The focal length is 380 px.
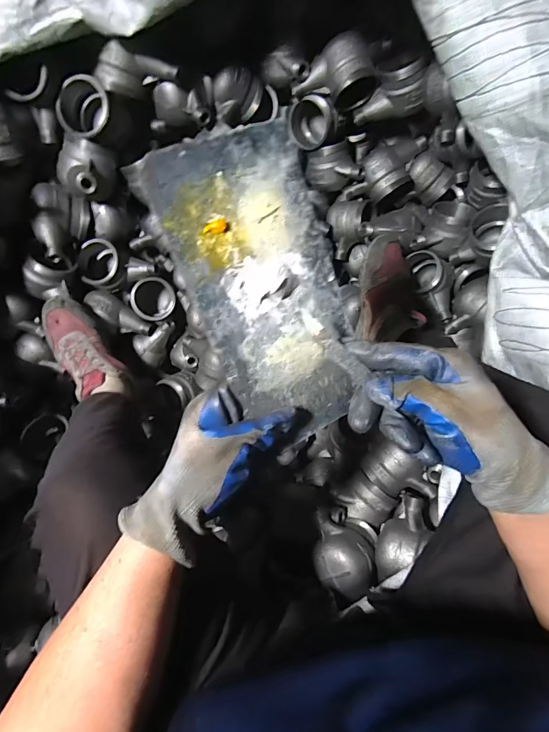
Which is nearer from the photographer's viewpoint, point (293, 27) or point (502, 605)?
point (502, 605)

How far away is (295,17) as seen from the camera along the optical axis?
57.7cm

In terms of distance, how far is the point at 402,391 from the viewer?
271mm

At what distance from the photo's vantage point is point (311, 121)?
692 millimetres

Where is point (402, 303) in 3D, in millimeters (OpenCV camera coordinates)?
(219, -108, 658)

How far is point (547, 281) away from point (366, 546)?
1.337ft

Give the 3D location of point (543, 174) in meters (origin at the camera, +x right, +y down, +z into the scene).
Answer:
(0.304, -0.217, 0.433)

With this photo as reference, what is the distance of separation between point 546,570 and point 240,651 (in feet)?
0.847

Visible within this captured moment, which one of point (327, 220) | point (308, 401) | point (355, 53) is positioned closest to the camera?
point (308, 401)

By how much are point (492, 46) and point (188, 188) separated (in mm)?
364

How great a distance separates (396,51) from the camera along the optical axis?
59.1 centimetres

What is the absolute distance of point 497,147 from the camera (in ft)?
1.425

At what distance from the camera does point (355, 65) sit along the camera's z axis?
57.1 centimetres

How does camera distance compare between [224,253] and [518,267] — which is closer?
[224,253]

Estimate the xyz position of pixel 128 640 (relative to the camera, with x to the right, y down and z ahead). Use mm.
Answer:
(-97, 182, 254)

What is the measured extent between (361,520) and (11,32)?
76.5cm

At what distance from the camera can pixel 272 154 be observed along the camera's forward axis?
0.934 ft

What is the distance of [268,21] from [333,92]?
0.135m

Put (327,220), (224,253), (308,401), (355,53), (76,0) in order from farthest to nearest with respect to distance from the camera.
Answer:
1. (327,220)
2. (355,53)
3. (76,0)
4. (308,401)
5. (224,253)

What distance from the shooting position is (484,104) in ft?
1.356

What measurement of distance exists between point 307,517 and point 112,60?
0.698m

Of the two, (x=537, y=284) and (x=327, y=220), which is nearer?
(x=537, y=284)

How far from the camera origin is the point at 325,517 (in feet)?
1.780
